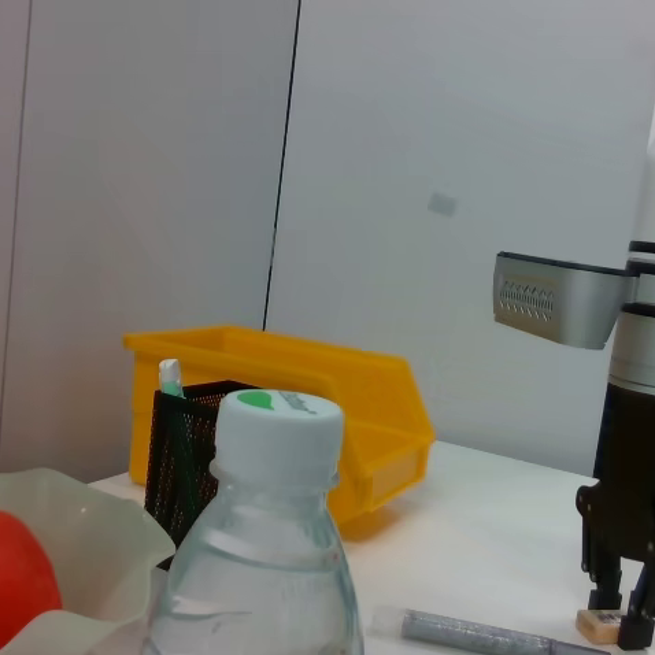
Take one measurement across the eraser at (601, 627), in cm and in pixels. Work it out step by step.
Actual span ~ 2.3 cm
Edge pixels: (577, 627), (618, 627)
Span in the image = 618 - 577 = 41 px
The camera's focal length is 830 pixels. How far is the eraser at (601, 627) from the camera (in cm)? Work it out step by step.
Depth = focal length * actual span / span in the image = 830 * 2.3 / 41 = 46.6 cm
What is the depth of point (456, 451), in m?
0.876
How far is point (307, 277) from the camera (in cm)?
97.0
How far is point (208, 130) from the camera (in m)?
0.819
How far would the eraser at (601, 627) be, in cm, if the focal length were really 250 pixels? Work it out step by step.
Depth = focal length * actual span / span in the image = 250 * 2.3 / 41 = 14.0 cm
